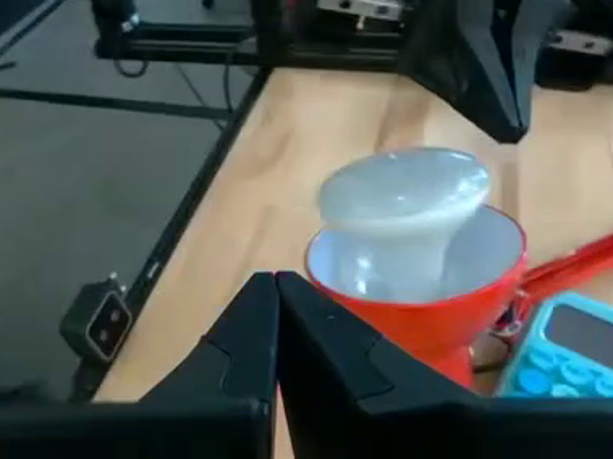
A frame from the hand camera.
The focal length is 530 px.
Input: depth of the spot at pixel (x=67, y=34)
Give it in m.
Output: 2.44
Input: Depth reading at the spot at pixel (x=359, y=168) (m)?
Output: 0.32
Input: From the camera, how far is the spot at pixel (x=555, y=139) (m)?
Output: 0.56
